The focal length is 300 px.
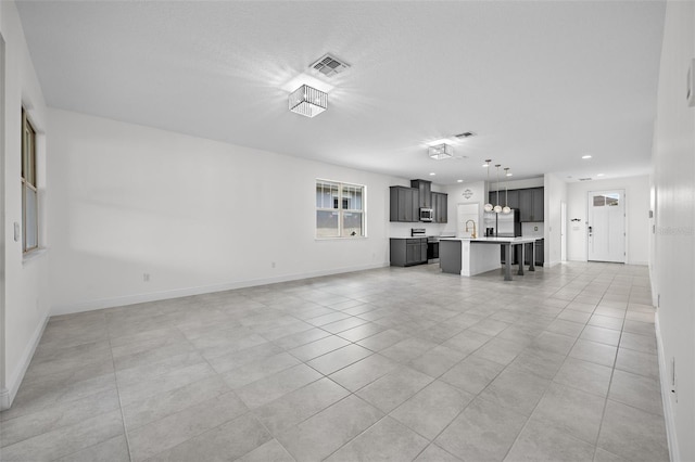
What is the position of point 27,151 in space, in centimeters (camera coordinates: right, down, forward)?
(-366, -91, 342)

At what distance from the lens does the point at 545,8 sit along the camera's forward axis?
7.00ft

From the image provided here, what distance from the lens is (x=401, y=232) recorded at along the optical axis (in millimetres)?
9469

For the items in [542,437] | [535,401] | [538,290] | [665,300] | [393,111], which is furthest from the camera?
[538,290]

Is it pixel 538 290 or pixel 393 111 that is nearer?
pixel 393 111

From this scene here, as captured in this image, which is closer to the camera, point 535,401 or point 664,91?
point 535,401

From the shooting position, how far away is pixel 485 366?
2.47 m

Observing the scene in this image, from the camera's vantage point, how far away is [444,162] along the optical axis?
7.14 m

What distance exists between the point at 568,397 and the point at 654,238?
4263mm

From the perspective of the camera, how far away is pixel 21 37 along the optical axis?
95.2 inches

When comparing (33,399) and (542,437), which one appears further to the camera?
(33,399)

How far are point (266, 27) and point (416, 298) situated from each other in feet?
13.2

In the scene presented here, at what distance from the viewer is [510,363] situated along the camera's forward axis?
8.23 feet

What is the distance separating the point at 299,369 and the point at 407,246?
6660mm

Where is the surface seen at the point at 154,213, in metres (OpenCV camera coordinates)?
(-3.05, -0.28, 4.71)

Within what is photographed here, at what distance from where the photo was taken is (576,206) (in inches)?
392

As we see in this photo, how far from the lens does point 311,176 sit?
22.7 feet

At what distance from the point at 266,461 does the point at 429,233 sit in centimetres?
974

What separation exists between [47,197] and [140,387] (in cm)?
333

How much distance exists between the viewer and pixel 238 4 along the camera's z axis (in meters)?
2.15

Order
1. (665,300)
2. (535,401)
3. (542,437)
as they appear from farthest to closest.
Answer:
1. (665,300)
2. (535,401)
3. (542,437)

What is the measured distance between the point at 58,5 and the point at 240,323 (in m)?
3.22

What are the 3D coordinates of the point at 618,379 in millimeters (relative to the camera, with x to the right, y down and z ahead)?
(2062, 1128, 2270)
